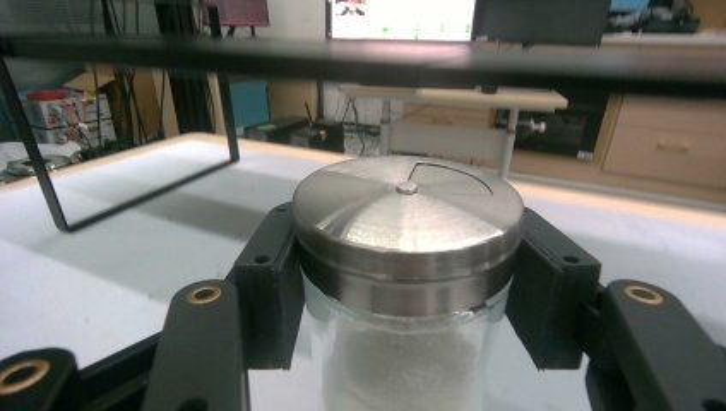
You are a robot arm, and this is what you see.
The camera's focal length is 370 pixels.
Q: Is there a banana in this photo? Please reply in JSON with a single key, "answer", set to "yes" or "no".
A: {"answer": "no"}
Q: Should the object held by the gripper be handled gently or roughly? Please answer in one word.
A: Gently
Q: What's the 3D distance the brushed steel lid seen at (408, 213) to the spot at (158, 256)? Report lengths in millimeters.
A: 341 millimeters
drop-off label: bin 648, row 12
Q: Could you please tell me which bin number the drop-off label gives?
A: Bin 648
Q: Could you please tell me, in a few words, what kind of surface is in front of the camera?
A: A white tabletop
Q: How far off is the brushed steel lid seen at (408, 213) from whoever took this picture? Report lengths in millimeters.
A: 79 millimeters
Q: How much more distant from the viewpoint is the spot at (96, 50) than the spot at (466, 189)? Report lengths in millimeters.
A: 190 millimeters
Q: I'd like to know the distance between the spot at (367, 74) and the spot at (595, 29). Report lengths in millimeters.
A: 1912 millimeters
